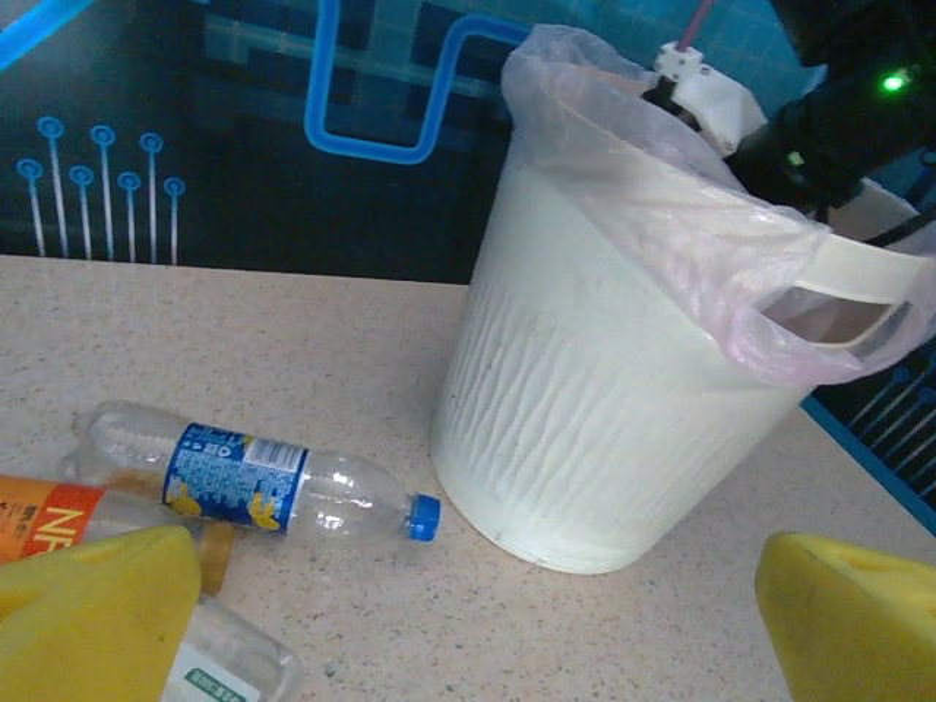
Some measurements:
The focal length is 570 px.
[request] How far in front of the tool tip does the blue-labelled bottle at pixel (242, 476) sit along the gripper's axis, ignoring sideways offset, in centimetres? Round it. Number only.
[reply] 20
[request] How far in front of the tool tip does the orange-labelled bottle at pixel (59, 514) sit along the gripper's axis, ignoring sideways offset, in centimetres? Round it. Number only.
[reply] 15
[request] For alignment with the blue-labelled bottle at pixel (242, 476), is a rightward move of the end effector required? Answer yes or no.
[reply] No
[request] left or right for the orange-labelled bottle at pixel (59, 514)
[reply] left
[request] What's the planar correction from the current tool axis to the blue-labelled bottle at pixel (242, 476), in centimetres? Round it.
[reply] left: 14, then down: 15
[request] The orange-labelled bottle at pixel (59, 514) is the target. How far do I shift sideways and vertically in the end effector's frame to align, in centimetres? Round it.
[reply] left: 21, then down: 13
